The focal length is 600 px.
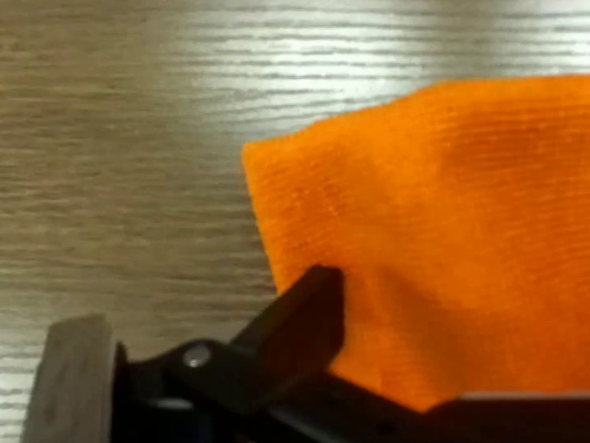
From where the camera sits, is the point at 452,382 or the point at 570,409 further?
the point at 452,382

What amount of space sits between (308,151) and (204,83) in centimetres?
4.0

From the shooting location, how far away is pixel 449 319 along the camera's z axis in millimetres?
146

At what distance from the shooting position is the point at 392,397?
3.44 inches

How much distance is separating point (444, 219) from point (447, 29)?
50 millimetres

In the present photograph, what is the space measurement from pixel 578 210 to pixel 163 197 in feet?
0.352

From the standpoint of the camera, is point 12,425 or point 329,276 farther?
point 12,425

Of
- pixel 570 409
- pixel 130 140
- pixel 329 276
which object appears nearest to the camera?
pixel 570 409

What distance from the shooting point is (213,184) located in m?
0.165

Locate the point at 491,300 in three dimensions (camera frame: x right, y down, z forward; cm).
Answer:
(4.8, 1.9, 14.2)

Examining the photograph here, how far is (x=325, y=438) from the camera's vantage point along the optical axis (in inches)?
3.52

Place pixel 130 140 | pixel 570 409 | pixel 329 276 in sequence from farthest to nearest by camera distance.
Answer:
pixel 130 140, pixel 329 276, pixel 570 409

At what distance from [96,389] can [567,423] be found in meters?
0.072

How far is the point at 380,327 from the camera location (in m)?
0.152

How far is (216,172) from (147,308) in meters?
0.040

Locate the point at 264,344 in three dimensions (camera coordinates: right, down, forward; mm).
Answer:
(-5, 22, 112)

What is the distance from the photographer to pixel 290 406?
0.321 feet

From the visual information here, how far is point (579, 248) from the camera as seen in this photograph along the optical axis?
13.6 centimetres

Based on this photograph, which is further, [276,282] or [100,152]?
[100,152]

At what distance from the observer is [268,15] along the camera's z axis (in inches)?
6.43

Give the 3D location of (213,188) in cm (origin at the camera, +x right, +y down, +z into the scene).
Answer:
(-2.1, -0.9, 16.5)

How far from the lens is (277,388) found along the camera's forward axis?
0.336 ft

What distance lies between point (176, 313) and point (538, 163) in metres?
0.100
